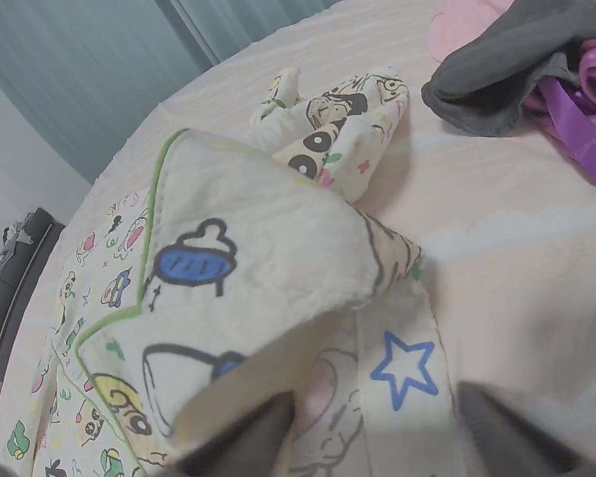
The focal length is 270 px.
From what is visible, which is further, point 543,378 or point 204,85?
point 204,85

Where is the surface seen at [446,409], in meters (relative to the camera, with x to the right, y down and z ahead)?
(0.045, 0.056, 0.069)

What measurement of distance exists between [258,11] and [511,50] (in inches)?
55.60

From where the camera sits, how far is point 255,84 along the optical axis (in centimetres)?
42.9

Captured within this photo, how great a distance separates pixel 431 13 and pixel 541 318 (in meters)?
0.46

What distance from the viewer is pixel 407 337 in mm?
85

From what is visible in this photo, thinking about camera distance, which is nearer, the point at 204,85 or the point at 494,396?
the point at 494,396

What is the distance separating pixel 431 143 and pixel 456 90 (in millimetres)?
34

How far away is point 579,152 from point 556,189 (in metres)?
0.02

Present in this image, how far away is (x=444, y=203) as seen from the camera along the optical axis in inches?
4.39

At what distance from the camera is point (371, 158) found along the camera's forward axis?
132 mm

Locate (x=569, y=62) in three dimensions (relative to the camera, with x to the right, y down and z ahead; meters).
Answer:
(0.110, -0.081, 0.067)

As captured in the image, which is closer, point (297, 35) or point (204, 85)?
point (297, 35)

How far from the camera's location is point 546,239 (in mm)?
76

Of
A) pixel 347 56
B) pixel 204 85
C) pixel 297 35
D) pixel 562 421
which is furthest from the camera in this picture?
pixel 204 85

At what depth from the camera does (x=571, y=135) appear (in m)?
0.08

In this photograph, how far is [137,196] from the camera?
378 mm

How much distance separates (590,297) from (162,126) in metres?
0.82

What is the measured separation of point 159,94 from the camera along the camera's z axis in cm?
145.3

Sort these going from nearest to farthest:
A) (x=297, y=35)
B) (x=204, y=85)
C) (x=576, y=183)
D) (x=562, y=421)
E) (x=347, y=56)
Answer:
(x=562, y=421), (x=576, y=183), (x=347, y=56), (x=297, y=35), (x=204, y=85)

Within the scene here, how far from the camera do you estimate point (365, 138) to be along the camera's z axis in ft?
0.42

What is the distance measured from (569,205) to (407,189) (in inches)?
3.03

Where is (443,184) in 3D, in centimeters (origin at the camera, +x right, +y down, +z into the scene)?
(6.9, -2.7, 11.8)
